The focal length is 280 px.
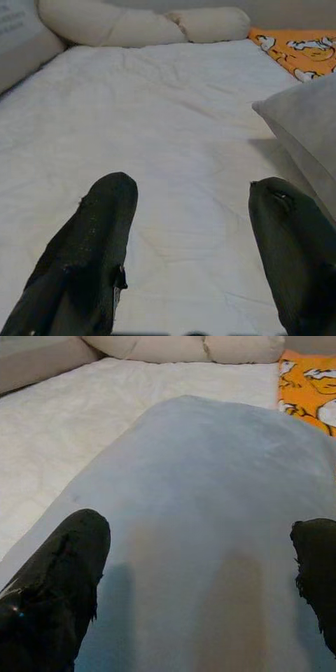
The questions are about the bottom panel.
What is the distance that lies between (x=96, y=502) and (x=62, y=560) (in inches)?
4.05

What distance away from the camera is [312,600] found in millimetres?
90

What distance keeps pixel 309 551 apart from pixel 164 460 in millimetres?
119

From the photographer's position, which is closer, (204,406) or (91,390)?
(204,406)

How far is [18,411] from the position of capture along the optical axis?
0.688 metres

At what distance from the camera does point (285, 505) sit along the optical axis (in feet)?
0.548

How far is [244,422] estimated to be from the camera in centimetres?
23.9

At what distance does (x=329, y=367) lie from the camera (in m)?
0.791

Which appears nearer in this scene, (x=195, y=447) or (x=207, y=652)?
(x=207, y=652)

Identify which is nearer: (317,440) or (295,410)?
(317,440)

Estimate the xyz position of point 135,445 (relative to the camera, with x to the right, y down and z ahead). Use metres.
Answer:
(-0.025, -0.045, 0.220)

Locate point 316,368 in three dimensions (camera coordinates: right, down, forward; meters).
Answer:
(0.429, -0.393, 0.796)

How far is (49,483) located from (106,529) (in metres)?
0.379

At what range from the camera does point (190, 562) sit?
0.129 m

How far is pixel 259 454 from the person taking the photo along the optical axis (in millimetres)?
201

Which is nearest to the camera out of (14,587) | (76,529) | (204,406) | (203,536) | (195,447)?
(14,587)

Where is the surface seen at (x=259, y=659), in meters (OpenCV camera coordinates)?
(0.035, 0.059, 0.107)

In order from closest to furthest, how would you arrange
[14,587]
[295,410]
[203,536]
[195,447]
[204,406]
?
1. [14,587]
2. [203,536]
3. [195,447]
4. [204,406]
5. [295,410]

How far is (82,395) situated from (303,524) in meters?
0.776

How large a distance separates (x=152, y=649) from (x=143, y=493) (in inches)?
3.33

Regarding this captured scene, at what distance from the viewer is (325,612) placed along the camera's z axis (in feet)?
0.266

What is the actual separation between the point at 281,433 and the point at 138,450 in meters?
0.121

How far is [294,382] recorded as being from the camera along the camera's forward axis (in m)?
0.719
